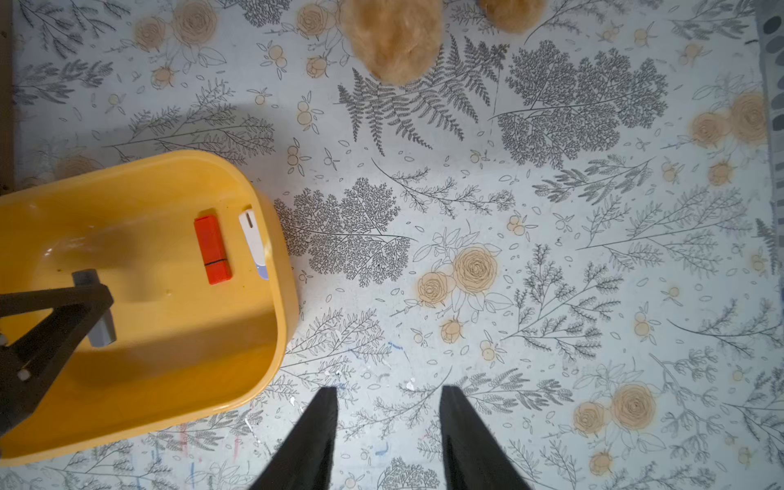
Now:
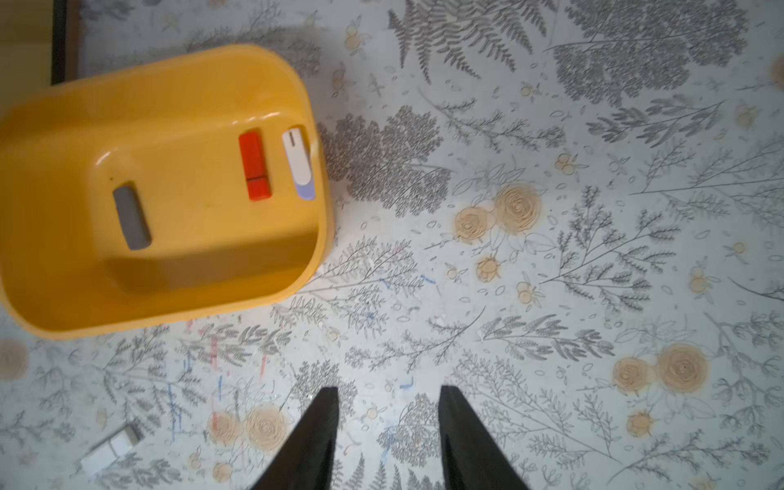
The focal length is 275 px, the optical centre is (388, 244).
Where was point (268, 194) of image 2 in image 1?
[229, 276]
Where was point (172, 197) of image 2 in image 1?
[127, 284]
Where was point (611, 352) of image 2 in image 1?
[571, 398]
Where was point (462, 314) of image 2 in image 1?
[430, 376]
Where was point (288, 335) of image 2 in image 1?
[260, 413]
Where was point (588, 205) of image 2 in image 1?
[540, 262]
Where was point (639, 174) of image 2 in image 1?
[583, 231]
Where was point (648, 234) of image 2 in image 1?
[595, 285]
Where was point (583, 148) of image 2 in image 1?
[531, 209]
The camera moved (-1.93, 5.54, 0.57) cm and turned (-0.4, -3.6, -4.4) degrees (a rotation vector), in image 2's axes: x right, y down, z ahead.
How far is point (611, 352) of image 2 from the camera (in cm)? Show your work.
In image 1: (571, 398)
Lens distortion: small, but non-square pixels can throw off triangulation
Depth ~ 23.1 cm
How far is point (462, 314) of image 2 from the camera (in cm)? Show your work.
In image 1: (430, 376)
Lens distortion: small, but non-square pixels can throw off triangulation
Depth ~ 23.9 cm
